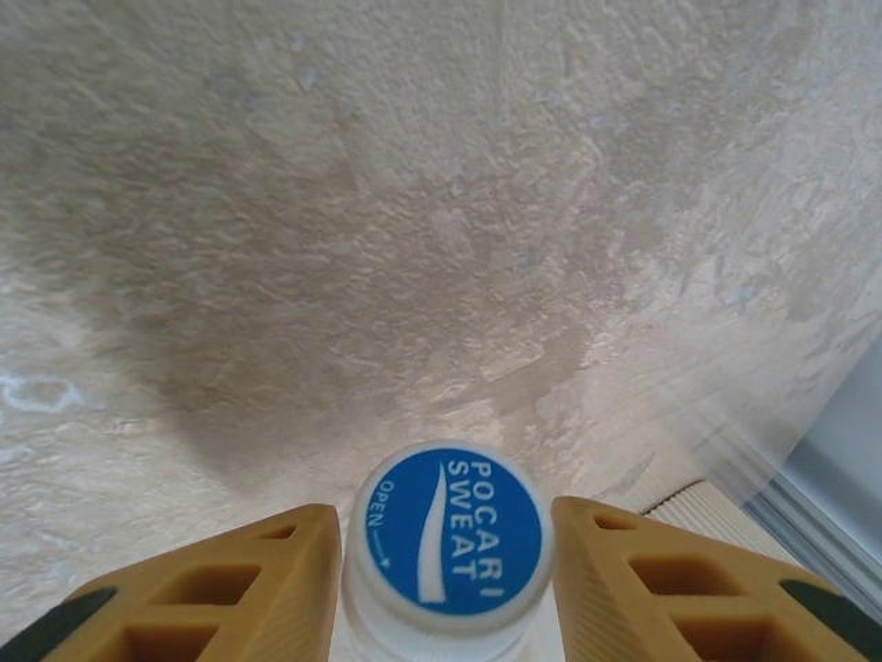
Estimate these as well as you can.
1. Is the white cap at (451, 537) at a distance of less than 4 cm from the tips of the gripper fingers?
yes
